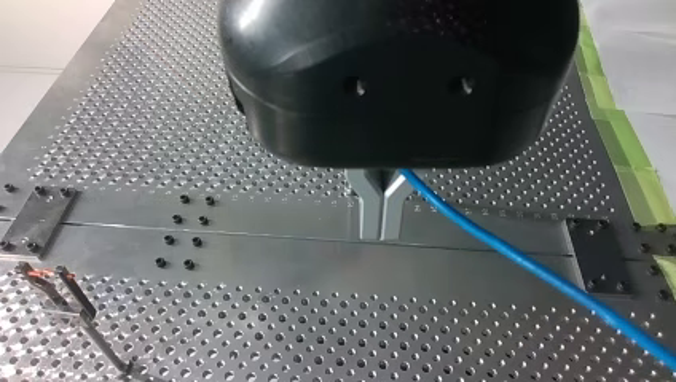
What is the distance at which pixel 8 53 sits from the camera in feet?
5.91

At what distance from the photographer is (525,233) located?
0.55 m

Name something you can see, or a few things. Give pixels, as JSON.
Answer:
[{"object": "blue cable", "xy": [518, 258]}]

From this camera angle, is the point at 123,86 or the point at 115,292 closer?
the point at 115,292

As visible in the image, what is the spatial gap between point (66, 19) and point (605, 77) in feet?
5.57

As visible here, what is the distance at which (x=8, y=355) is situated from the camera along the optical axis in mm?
450

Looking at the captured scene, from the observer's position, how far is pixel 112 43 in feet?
2.58

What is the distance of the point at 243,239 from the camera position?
0.54 m

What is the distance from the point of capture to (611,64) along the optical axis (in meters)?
0.78

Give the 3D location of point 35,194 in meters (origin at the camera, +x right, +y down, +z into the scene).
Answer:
(-0.361, -0.013, 0.571)

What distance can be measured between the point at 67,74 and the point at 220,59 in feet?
0.74

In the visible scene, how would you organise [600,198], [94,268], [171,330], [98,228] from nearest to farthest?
[171,330] → [94,268] → [98,228] → [600,198]

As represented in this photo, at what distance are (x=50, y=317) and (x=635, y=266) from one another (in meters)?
0.61

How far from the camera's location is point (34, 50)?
1.78 meters

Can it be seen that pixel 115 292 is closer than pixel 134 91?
Yes

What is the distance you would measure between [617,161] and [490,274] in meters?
0.27

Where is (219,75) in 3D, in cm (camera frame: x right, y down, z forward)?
(-18.9, -19.9, 73.8)

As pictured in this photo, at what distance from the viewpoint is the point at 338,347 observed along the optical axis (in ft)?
1.51
